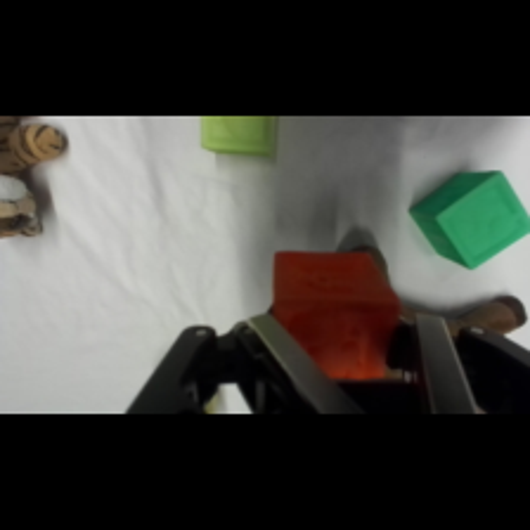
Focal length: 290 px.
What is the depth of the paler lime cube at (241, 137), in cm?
21.5
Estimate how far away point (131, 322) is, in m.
0.31
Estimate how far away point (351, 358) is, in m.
0.13
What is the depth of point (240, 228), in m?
0.28
